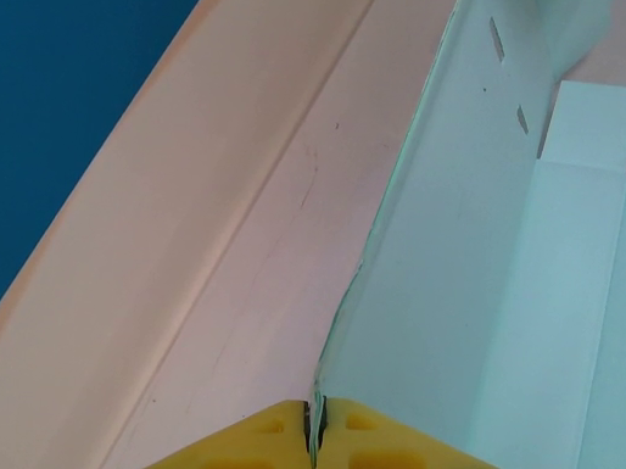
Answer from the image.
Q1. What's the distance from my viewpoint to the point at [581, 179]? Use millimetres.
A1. It's 216 mm away.

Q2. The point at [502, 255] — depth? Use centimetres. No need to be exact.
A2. 19 cm from the camera.

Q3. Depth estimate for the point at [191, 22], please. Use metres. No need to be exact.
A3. The depth is 0.42 m.

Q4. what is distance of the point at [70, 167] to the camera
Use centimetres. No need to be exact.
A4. It's 37 cm away.

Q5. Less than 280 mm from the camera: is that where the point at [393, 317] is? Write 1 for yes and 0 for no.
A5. 1

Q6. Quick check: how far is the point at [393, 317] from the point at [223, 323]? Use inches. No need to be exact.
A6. roughly 10 in

